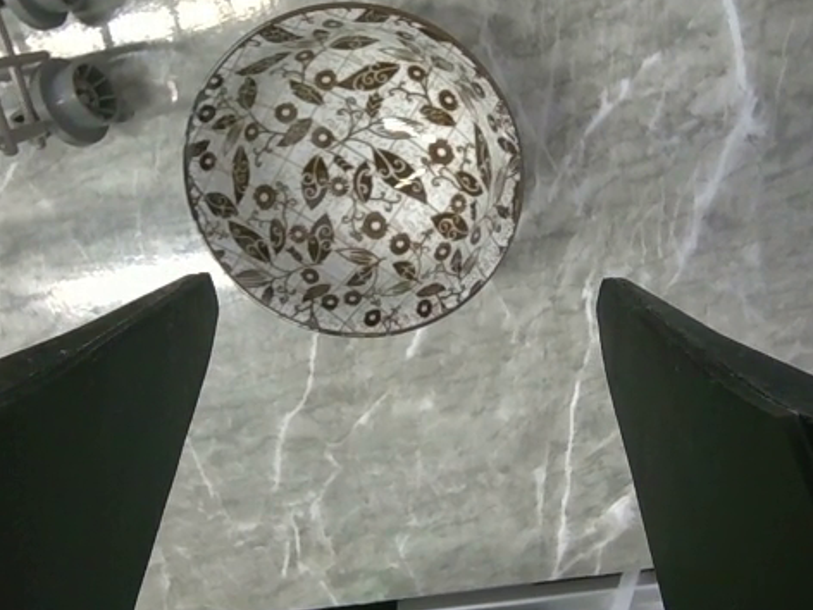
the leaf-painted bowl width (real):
116 millimeters
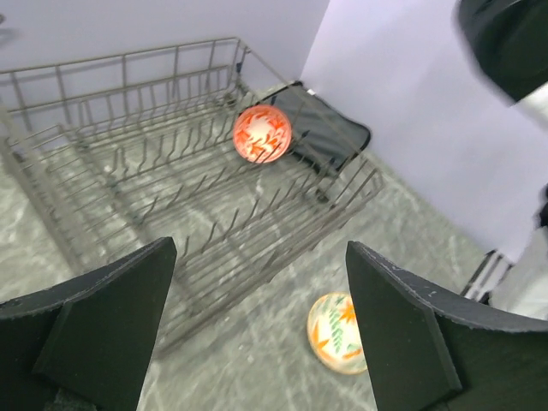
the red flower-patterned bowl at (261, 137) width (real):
114 millimeters
